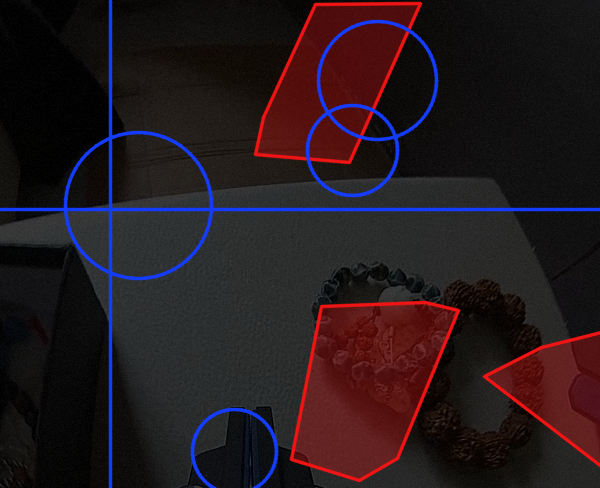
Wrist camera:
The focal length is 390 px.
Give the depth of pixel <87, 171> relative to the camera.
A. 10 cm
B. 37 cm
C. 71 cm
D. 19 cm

C

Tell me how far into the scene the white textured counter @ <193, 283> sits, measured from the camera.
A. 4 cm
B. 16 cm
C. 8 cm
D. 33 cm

B

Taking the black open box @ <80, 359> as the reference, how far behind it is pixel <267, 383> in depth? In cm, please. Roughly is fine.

4 cm

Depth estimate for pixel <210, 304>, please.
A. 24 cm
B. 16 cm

B

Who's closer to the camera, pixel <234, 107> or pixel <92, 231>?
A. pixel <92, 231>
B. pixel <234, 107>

A

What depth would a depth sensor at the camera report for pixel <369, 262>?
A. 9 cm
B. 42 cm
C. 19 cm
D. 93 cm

C

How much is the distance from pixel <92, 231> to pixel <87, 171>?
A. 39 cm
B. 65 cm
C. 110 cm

B

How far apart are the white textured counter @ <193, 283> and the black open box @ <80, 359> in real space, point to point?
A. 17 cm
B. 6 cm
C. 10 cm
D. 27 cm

B

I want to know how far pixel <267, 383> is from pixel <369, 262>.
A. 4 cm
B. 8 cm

B

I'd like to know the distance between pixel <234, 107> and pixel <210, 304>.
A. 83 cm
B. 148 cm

A

